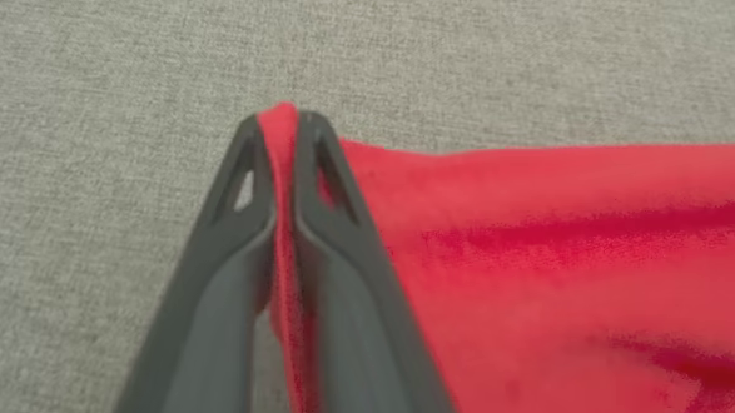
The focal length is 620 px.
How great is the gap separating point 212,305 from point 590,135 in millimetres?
130

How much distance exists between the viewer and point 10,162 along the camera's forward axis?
13.5cm

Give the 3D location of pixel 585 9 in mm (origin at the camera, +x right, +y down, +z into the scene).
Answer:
(69, -63, 198)

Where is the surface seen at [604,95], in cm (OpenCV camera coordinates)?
(6.6, -3.2, 17.9)

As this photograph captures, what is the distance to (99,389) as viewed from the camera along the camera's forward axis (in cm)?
11.8

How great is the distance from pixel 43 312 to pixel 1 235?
0.02 metres

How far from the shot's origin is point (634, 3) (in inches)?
8.01

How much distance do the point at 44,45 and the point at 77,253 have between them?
6.6cm

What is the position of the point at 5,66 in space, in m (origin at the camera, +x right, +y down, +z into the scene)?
(-0.097, -0.037, 0.148)

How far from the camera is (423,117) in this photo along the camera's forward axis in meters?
0.16

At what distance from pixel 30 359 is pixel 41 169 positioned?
4.5 centimetres

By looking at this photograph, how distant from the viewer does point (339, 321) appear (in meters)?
0.07

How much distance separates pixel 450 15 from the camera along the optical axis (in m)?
0.19

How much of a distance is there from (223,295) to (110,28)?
0.401 feet

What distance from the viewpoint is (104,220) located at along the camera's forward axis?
0.438 ft

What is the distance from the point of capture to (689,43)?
19.6cm

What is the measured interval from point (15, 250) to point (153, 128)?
0.142 ft

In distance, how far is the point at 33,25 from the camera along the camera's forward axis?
0.16m
